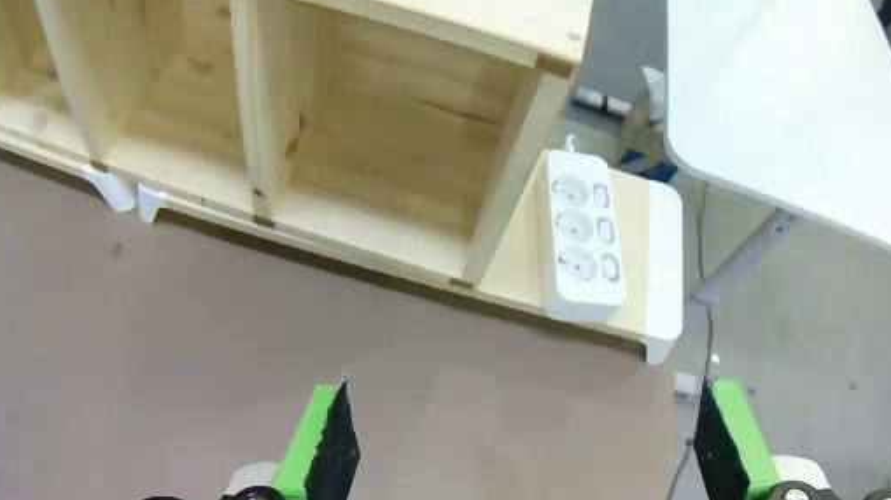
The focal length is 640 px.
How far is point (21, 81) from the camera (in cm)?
54.5
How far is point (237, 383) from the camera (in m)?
0.520
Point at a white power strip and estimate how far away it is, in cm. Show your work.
Position in the image: (582, 250)
Endpoints: (541, 238), (618, 233)
Span in pixels = √((618 - 541)² + (238 - 233)²) = 77 px
Real span ≈ 7.5 cm
Distance = focal length × real span / span in pixels = 640 × 7.5 / 77 = 62.3 cm
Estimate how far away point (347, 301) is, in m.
0.592
